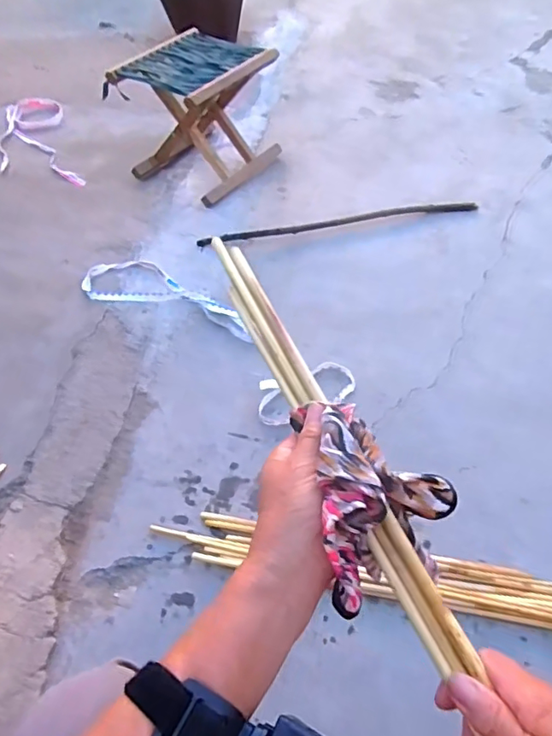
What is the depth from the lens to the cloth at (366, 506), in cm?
35.5
